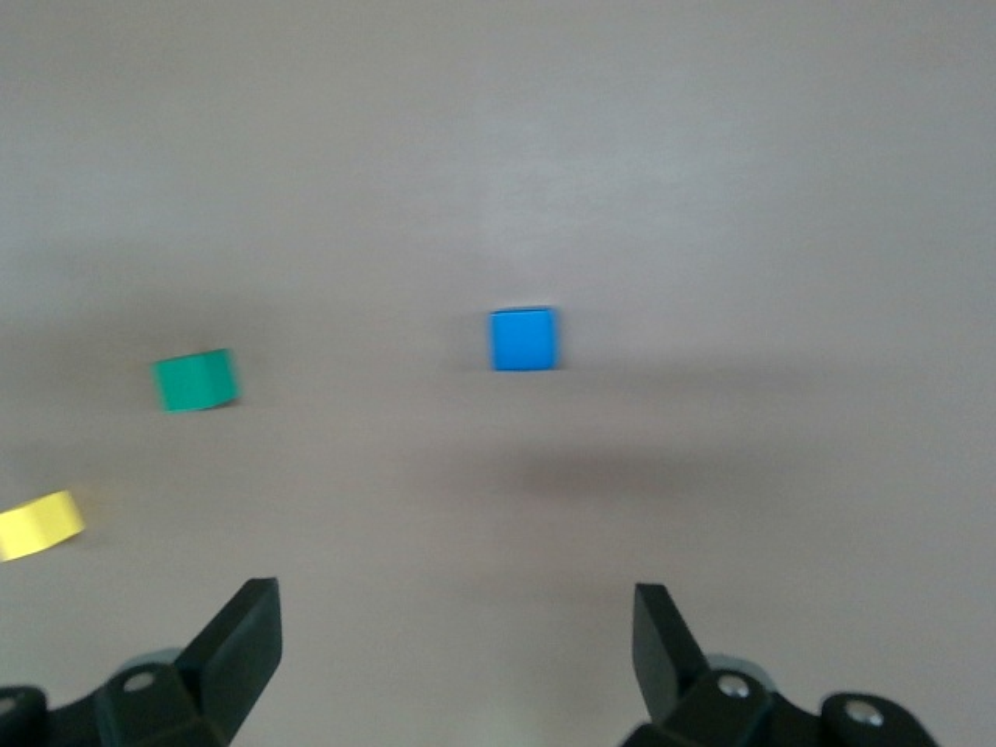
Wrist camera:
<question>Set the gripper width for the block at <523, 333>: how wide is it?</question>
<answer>It's about 2.1 inches across.</answer>
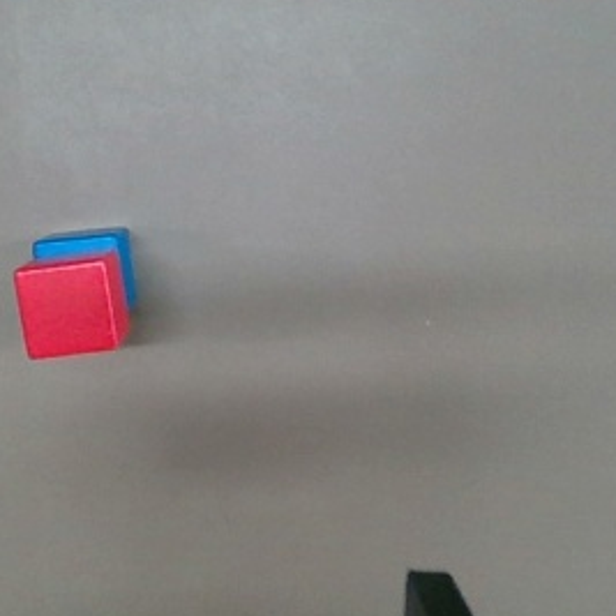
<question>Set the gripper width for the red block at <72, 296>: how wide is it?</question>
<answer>It's about 2.2 inches across.</answer>
